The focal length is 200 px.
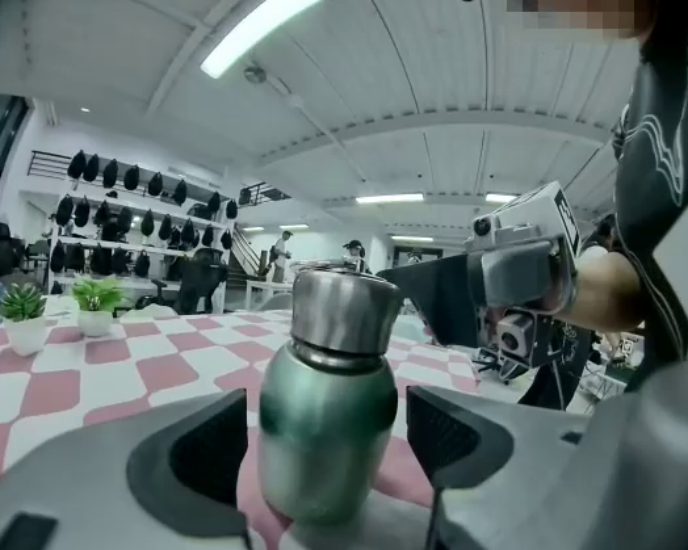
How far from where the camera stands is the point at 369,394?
8.0 cm

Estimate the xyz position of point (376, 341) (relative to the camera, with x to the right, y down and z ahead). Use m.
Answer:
(0.015, 0.030, 0.086)

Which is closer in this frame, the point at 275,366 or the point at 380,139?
the point at 275,366

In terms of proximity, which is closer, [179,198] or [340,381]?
[340,381]

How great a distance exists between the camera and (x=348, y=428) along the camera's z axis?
7.4cm

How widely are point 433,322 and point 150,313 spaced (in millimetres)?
2209

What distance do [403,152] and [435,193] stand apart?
4.482 ft

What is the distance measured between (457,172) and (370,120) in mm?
1619

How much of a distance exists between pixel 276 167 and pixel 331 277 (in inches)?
159.61

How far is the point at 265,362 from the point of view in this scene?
10.08 inches

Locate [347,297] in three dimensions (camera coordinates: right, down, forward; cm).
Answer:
(0.1, 0.9, 8.3)

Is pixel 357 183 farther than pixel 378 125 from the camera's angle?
Yes

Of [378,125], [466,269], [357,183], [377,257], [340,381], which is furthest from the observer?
[377,257]

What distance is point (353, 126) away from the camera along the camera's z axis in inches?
88.04

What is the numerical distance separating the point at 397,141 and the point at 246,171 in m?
2.528

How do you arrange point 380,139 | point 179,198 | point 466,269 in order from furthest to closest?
point 380,139 > point 179,198 > point 466,269

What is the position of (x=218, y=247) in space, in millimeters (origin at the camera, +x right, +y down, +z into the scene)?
(-1631, -392, 2309)

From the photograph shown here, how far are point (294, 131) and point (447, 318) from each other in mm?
3134

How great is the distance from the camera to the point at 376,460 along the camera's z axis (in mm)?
80

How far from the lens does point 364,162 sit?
9.906 feet

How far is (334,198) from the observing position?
4.650 meters

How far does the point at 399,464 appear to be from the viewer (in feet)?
0.374

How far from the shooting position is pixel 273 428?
2.99 inches
